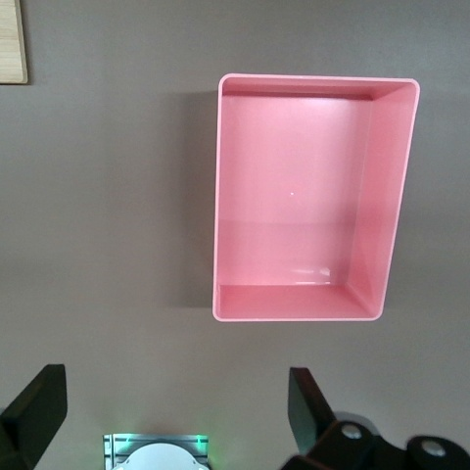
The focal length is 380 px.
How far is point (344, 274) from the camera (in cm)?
62.4
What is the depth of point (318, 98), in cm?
54.0
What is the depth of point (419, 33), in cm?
52.0
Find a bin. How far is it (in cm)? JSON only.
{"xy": [312, 196], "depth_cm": 58.2}
